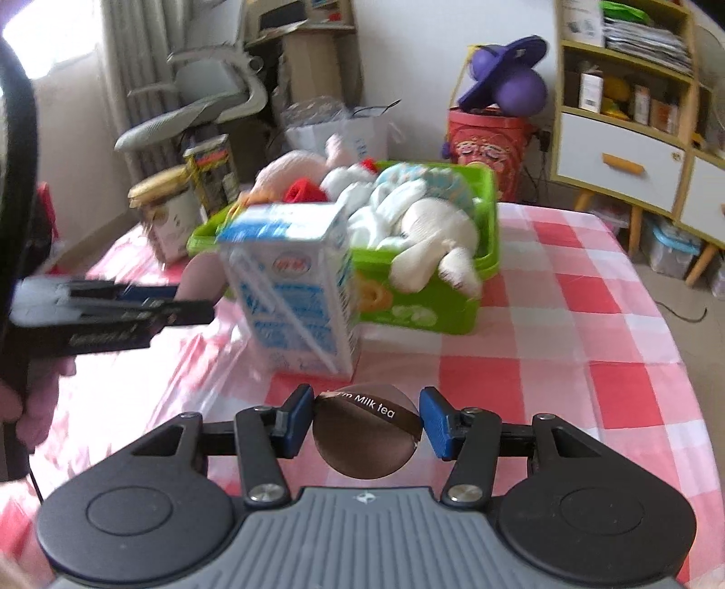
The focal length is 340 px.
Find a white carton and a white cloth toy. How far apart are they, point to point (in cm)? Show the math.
White carton: pixel (288, 260), depth ≈ 16.2 cm
White cloth toy: pixel (444, 234), depth ≈ 18.9 cm
Gap in the image plane ≈ 8.6 cm
Depth gap = 18.9 − 16.2 = 2.7 cm
Straight-line distance = √(gap in the image plane² + depth gap²) = √(8.6² + 2.7²) = 9.0 cm
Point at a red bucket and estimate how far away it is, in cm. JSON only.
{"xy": [492, 140], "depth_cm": 84.1}
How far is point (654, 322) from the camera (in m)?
0.22
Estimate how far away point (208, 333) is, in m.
0.27
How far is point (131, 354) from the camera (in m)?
0.26
